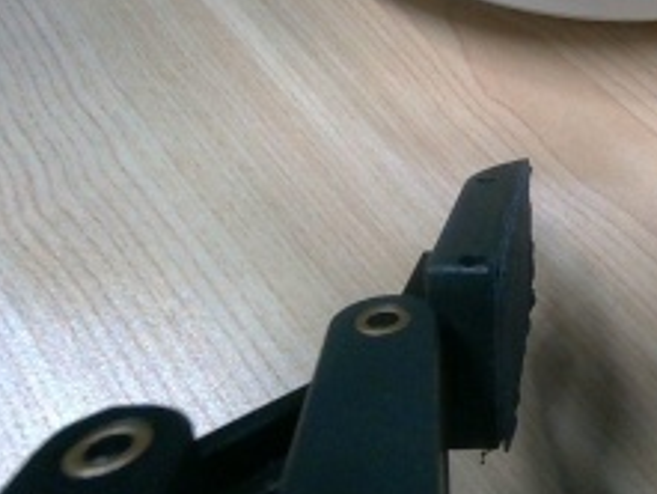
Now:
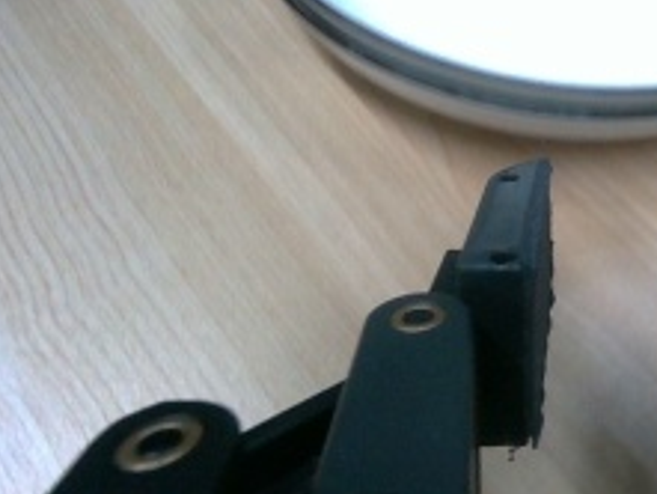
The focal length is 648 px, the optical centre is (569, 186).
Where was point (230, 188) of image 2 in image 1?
[227, 80]
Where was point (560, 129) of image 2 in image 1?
[589, 2]
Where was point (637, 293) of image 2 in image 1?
out of view
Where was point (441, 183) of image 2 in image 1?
[457, 75]
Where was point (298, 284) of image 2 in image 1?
[303, 176]
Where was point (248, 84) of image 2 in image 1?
out of view
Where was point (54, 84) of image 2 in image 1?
out of view
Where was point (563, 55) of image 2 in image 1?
out of view
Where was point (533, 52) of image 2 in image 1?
out of view
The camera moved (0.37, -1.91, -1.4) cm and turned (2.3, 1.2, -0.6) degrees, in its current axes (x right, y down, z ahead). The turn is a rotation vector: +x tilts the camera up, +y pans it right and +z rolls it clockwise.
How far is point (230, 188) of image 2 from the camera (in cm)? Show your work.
Same point in image 1: (227, 80)
Lens distortion: small
Corrected for the turn = (227, 80) rotated by (-2.3, -1.2, 0.6) degrees = (213, 102)
Shift in y = 102 − 188 = -86 px
Pixels from centre = 102 − 186 = -84 px
Depth = (focal length × move down − pixels from centre × move ahead) ÷ shift = (648 × (-1.91) − (-84) × (-1.4)) ÷ (-86) = (-1237.68 − 117.6) ÷ (-86) = -1355.28 ÷ (-86) = 15.8 cm
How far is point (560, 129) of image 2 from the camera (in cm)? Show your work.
Same point in image 1: (589, 2)
Lens distortion: small
Corrected for the turn = (589, 2) rotated by (-2.3, -1.2, 0.6) degrees = (577, 30)
Shift in y = 30 − 129 = -99 px
Pixels from centre = 30 − 186 = -156 px
Depth = (focal length × move down − pixels from centre × move ahead) ÷ shift = (648 × (-1.91) − (-156) × (-1.4)) ÷ (-99) = (-1237.68 − 218.4) ÷ (-99) = -1456.08 ÷ (-99) = 14.7 cm
